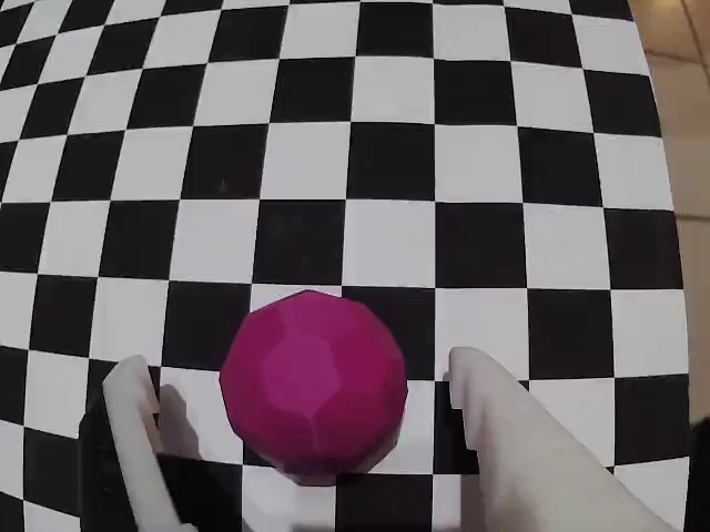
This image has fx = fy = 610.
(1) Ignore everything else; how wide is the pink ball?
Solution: I'd put it at 0.033m.
